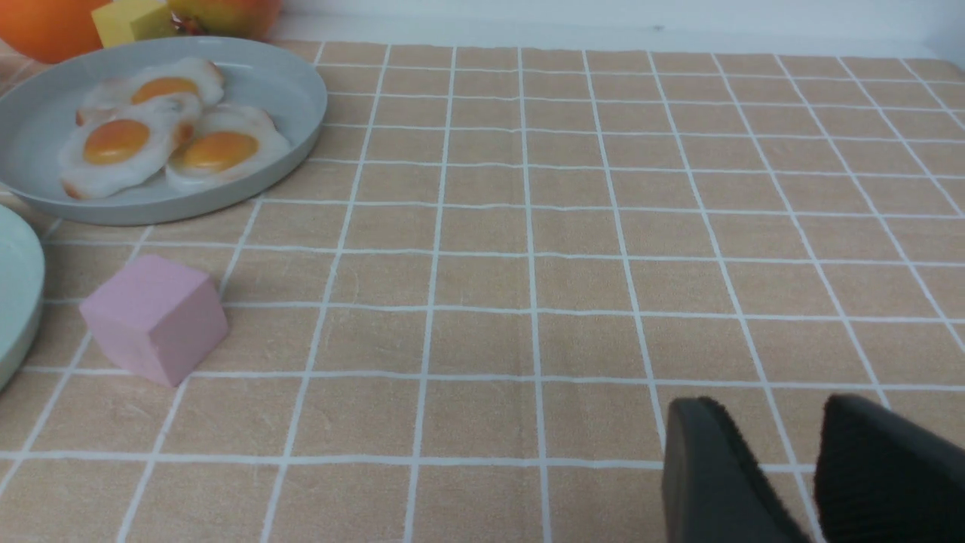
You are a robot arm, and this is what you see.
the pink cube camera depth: 260 mm
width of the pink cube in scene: 53 mm
